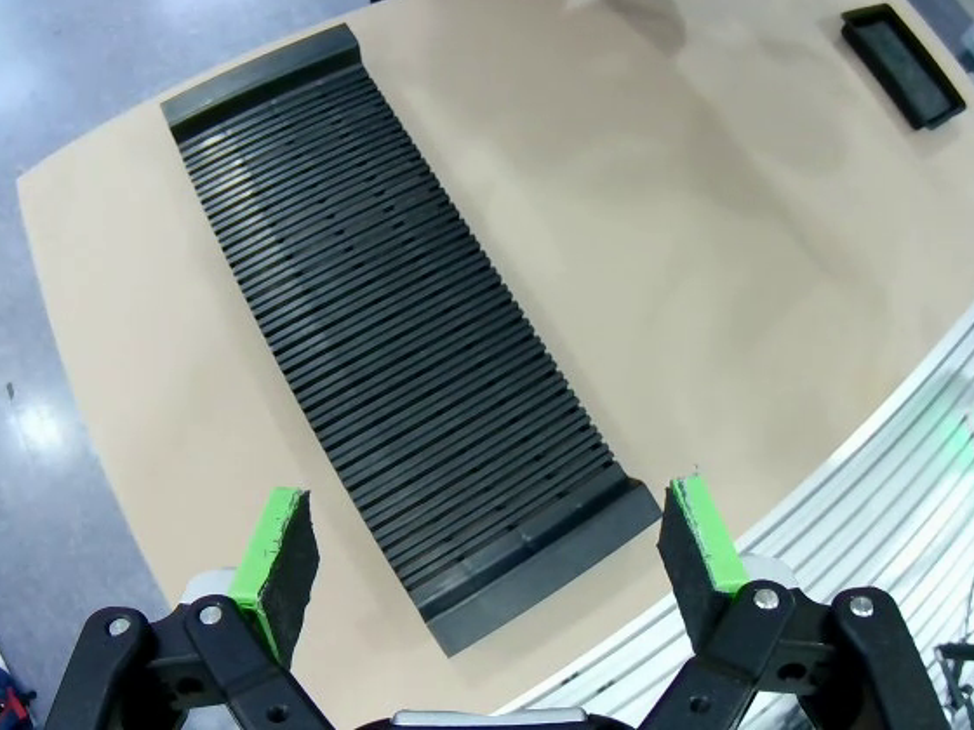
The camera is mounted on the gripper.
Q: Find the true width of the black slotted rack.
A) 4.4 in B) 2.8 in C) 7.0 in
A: C
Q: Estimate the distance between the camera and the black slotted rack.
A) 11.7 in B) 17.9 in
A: B
